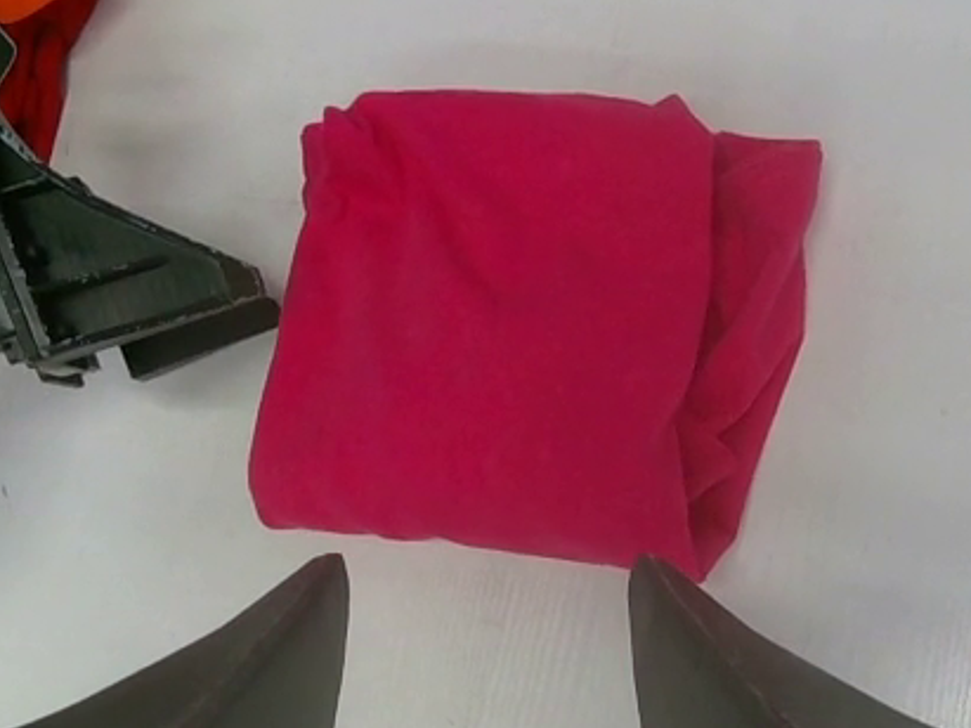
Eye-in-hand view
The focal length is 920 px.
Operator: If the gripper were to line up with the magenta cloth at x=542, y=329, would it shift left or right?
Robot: Right
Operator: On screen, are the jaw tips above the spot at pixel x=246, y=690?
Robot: Yes
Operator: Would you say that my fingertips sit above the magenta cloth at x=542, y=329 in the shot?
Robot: No
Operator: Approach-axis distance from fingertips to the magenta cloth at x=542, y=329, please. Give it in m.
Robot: Roughly 0.181 meters
